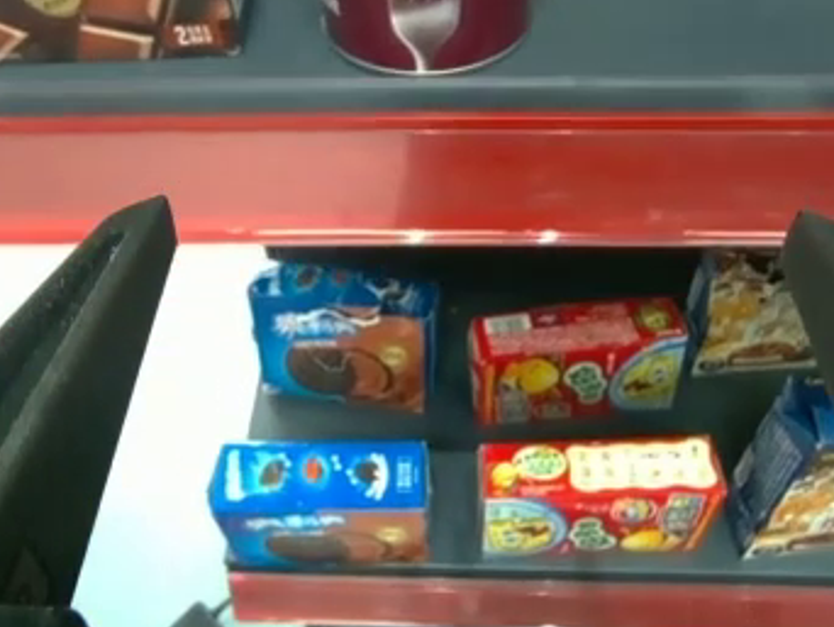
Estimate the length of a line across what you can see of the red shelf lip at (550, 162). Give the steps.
True size ≈ 3.9 cm
Opposite edges: (550, 242), (551, 113)
Apparent size = √((551 - 550)² + (242 - 113)²) = 129 px
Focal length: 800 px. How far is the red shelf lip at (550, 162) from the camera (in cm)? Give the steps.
Depth = focal length × true size / apparent size = 800 × 3.9 / 129 = 24.2 cm
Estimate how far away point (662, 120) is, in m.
0.225
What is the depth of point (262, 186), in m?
0.241
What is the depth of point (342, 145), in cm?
23.3
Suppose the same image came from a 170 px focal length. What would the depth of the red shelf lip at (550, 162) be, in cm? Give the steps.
Depth = focal length × true size / apparent size = 170 × 3.9 / 129 = 5.1 cm
